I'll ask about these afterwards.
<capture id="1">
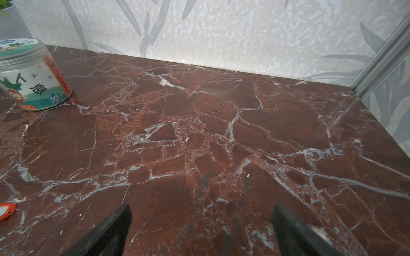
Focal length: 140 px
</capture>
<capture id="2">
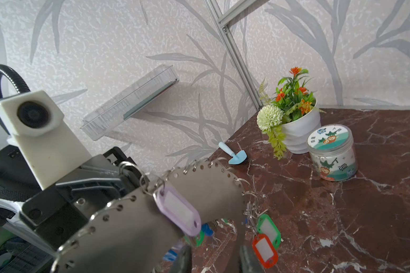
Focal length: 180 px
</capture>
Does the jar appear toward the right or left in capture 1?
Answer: Left.
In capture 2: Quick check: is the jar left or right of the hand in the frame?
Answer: Right.
